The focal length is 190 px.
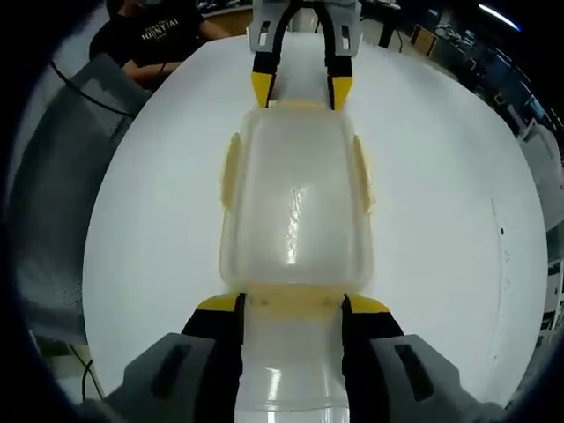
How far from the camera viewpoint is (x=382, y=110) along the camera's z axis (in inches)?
7.45

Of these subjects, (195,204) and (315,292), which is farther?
(195,204)

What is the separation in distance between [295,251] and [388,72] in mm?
357

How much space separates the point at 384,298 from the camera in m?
0.12

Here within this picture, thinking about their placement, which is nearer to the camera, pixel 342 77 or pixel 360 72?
pixel 342 77

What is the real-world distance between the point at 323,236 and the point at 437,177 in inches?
6.10

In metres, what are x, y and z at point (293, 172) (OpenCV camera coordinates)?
(0.003, -0.035, 0.152)

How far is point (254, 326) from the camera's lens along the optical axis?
0.12 m

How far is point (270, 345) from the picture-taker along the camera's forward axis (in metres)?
0.11

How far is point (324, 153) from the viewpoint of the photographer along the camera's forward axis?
6.25 inches

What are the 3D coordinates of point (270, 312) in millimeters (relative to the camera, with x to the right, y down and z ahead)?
(-13, 70, 120)

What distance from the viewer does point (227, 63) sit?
0.772 feet

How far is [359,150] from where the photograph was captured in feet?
0.53

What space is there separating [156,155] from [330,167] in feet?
0.62

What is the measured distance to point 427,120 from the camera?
0.19m

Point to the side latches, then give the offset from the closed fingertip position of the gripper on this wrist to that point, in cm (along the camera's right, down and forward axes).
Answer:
(231, 172), offset (-6.1, -9.2, 2.5)

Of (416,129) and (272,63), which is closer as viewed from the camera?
(272,63)

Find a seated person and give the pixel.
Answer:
[154,40]

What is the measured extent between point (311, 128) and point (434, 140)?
172 mm
